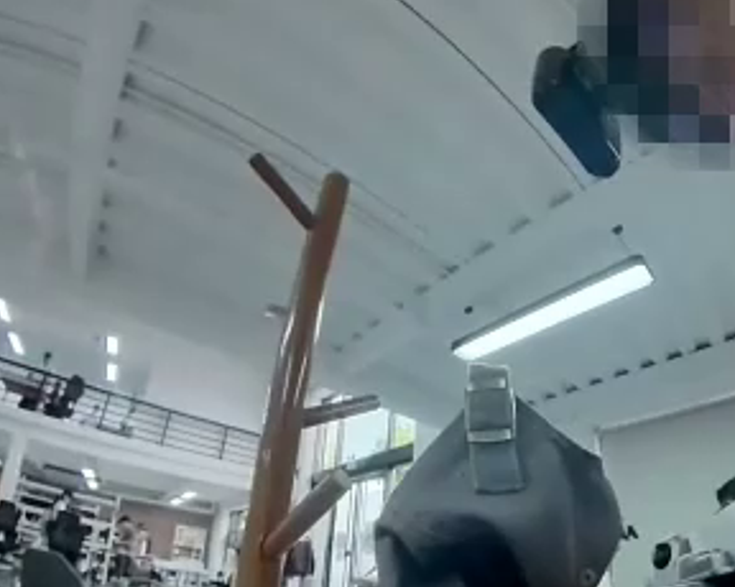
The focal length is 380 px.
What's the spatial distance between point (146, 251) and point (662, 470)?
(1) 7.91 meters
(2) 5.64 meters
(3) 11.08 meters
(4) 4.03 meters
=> (4) 4.03 meters
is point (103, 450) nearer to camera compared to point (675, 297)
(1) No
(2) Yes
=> (1) No
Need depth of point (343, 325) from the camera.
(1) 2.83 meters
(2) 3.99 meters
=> (1) 2.83 meters
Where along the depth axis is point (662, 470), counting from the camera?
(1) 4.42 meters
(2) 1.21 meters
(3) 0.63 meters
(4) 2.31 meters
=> (4) 2.31 meters
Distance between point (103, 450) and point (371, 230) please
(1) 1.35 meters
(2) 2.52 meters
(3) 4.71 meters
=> (3) 4.71 meters
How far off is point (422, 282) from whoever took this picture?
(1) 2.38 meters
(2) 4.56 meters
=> (1) 2.38 meters
